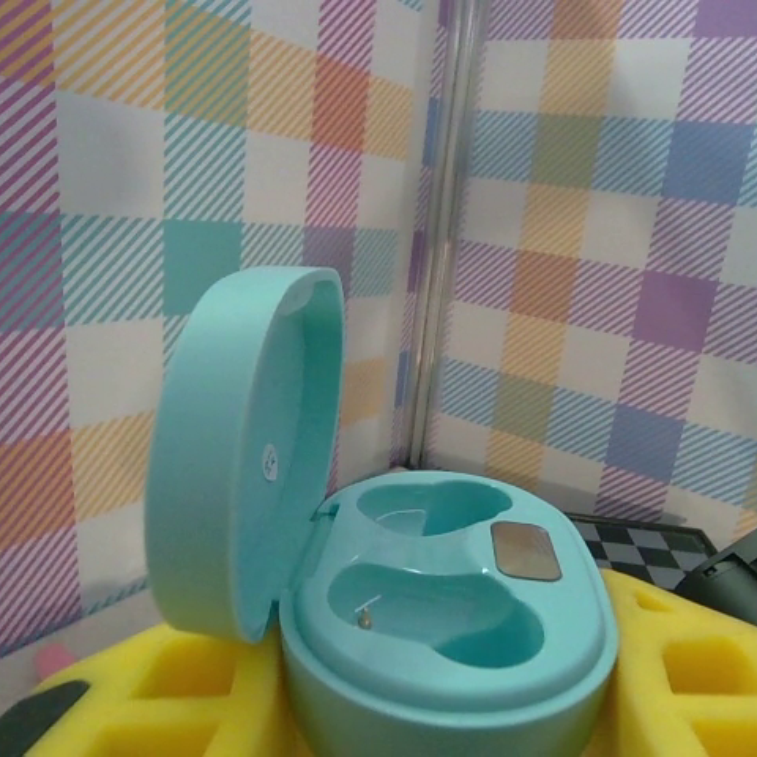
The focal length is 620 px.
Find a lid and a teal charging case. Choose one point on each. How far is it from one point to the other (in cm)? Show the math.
Lid: at (251, 393), depth ≈ 5.6 cm
Teal charging case: at (440, 603), depth ≈ 7.4 cm
Gap in the image plane ≈ 3.1 cm
Depth gap = 7.4 − 5.6 = 1.8 cm
Straight-line distance = √(gap in the image plane² + depth gap²) = √(3.1² + 1.8²) = 3.6 cm
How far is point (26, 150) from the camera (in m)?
0.437
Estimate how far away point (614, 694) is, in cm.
6.3
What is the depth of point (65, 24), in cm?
43.8
